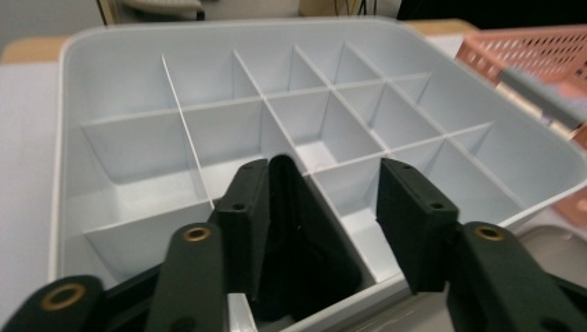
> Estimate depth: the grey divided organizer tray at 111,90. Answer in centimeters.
24.0 cm
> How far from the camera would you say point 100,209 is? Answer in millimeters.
174 mm
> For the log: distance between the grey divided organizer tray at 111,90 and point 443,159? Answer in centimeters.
27.2 cm
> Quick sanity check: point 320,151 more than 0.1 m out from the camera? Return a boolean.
true
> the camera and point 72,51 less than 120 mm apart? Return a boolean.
false
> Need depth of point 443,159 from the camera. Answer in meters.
0.240 m
